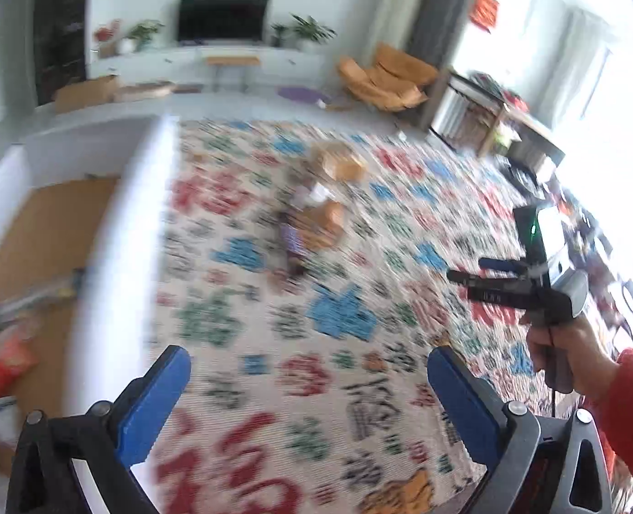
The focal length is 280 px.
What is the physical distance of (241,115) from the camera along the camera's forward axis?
178.6 centimetres

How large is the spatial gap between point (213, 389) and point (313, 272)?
0.170m

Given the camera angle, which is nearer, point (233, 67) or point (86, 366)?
point (86, 366)

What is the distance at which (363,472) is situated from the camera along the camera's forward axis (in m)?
0.188

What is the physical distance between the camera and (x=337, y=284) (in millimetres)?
318

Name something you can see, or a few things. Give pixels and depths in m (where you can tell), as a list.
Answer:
- TV (222, 19)
- white box (121, 245): 0.167 m

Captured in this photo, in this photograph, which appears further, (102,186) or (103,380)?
(102,186)

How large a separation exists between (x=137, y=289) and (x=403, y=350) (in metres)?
0.265

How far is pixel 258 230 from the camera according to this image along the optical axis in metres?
0.346

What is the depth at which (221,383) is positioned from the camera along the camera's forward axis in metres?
0.217

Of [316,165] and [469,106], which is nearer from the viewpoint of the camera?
[316,165]

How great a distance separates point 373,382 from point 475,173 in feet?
2.261

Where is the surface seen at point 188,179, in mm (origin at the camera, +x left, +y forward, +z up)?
(194, 386, 120)

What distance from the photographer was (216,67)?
2.059 meters

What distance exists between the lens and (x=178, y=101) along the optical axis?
6.052ft

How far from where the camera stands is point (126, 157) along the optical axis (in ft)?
1.113

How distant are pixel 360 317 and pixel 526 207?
20.7 centimetres

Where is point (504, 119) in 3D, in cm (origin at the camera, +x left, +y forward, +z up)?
(-146.4, 162.6, 107.7)
